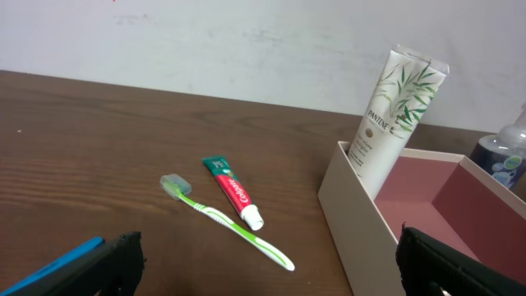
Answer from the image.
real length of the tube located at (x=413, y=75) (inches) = 5
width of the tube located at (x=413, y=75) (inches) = 2
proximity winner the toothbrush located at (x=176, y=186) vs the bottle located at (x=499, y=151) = toothbrush
